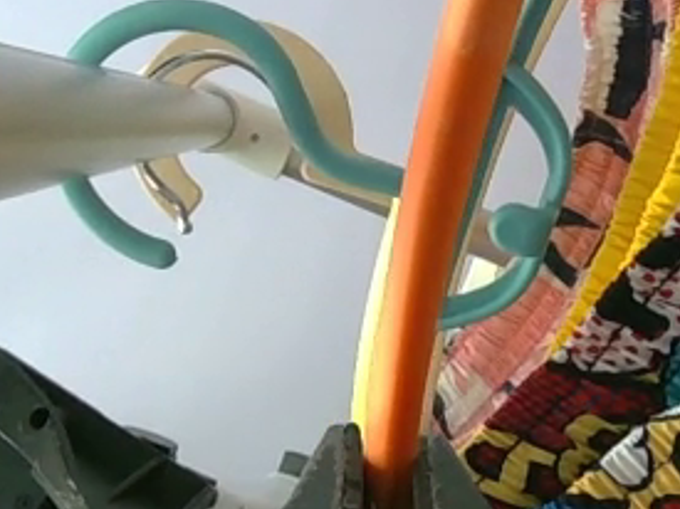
[INFO] d(the surface at (325,406), the orange bar at (458,149)) (centimeters): 81
[INFO] the orange bar at (458,149) range from camera (centimeters): 11
[INFO] range the surface at (362,122) to the surface at (285,389) (centimeters): 25
[INFO] more distant: the surface at (616,332) or the surface at (362,122): surface at (362,122)
[INFO] farther of the surface at (636,421) and the surface at (325,406): surface at (325,406)
